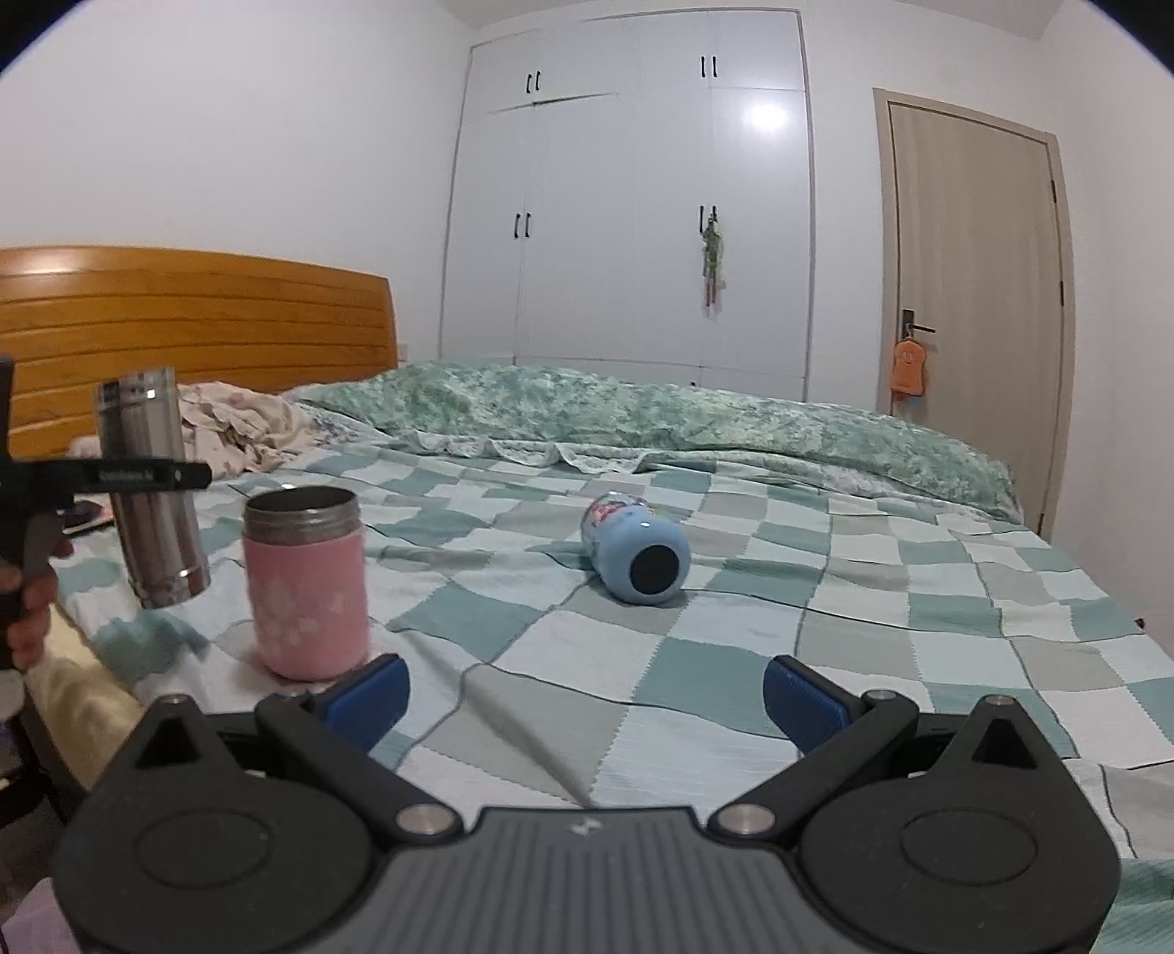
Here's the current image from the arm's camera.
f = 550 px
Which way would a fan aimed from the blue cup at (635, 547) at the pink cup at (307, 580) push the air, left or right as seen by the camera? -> left
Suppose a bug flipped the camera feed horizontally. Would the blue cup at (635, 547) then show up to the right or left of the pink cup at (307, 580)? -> left
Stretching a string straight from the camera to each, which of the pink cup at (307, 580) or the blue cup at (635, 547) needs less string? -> the pink cup
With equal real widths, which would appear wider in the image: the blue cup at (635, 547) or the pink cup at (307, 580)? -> the pink cup
